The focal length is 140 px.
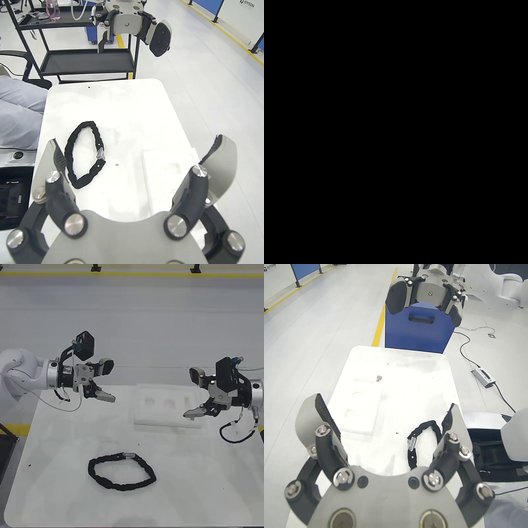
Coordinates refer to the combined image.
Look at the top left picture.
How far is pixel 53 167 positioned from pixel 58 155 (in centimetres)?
1.3

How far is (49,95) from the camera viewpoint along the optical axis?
2.099 feet

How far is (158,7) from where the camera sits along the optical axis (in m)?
3.04

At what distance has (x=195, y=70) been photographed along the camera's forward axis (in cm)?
187.9

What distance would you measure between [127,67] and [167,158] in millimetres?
913

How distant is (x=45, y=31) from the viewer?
212.5 cm

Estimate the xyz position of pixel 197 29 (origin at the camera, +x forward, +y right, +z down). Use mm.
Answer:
(2642, 1333, -2071)

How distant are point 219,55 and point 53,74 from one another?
248.4 centimetres

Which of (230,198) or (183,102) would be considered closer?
(230,198)

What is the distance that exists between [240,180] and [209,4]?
12.838 ft

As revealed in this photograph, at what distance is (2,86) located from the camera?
0.67m

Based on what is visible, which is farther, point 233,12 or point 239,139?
point 233,12

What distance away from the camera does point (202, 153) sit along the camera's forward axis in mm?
1218

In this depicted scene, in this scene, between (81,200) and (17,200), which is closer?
(81,200)

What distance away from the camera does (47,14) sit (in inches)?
33.96

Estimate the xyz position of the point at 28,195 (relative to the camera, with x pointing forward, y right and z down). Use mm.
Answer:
(728, -578, 354)

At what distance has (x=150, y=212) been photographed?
1.397ft
